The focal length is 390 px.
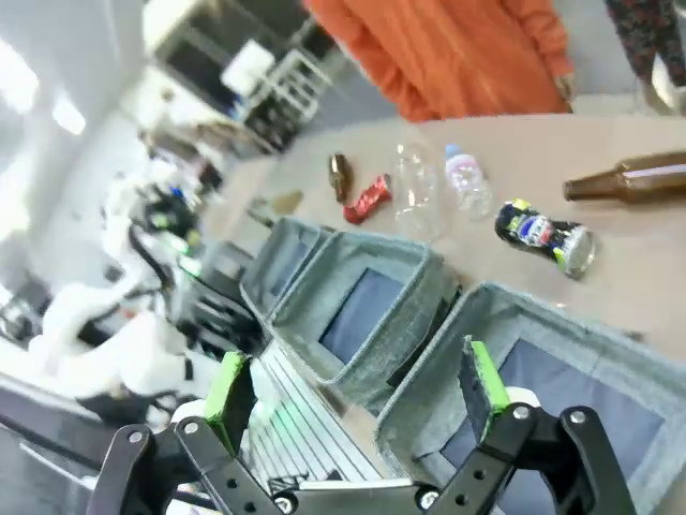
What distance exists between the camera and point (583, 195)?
41.0 cm

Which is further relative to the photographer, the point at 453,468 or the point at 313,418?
the point at 313,418

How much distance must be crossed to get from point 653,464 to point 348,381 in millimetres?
348

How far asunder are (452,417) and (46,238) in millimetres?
5138

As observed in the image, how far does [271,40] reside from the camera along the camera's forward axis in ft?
14.512

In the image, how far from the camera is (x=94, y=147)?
412.1 cm

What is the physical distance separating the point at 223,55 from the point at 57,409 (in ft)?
14.503

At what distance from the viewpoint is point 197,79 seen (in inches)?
172.71

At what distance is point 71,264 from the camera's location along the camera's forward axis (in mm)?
4052

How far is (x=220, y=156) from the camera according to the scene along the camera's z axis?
4.484m

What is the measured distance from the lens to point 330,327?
710mm

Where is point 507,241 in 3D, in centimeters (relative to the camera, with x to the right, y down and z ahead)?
(21.3, -3.2, 48.0)

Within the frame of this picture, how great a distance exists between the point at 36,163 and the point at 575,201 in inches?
167.69

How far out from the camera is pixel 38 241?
3802 mm

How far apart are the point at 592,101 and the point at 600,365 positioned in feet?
5.441

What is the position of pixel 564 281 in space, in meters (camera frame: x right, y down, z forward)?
(0.260, 0.018, 0.413)

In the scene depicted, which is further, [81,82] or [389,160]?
[81,82]

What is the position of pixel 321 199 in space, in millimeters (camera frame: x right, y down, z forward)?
(-62, -184, 1065)

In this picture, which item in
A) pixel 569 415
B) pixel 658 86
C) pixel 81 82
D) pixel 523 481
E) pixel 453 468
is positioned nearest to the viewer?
pixel 569 415

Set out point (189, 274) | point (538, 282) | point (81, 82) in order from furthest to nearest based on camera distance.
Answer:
point (81, 82)
point (189, 274)
point (538, 282)

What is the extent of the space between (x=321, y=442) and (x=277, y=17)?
16.651 ft

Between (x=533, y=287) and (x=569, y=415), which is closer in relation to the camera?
(x=569, y=415)

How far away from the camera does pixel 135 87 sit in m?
4.188
